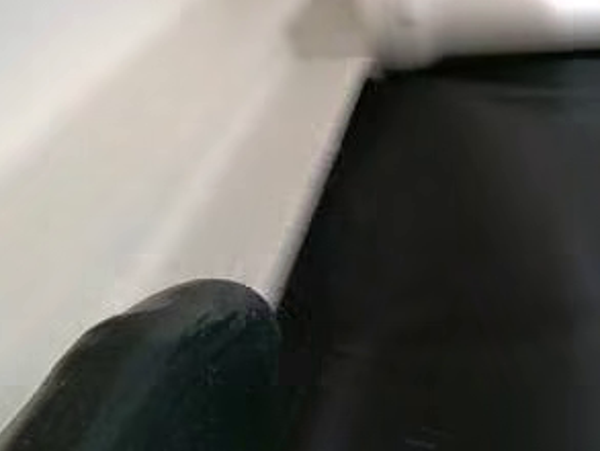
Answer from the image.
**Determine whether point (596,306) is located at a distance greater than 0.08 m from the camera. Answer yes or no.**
Yes.

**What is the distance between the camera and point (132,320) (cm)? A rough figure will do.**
Depth: 8 cm.

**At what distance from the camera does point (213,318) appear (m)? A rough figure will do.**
0.09 m.

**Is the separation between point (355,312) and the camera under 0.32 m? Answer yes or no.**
Yes.

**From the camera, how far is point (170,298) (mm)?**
That's 91 mm.

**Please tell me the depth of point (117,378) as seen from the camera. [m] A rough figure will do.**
Roughly 0.07 m.

